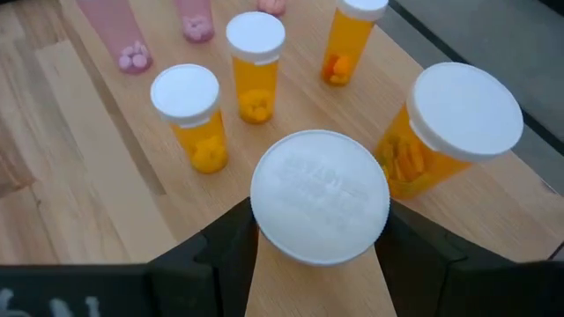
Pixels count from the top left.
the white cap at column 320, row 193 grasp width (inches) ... 2
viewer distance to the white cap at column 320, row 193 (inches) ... 4
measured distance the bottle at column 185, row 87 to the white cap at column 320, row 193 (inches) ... 3
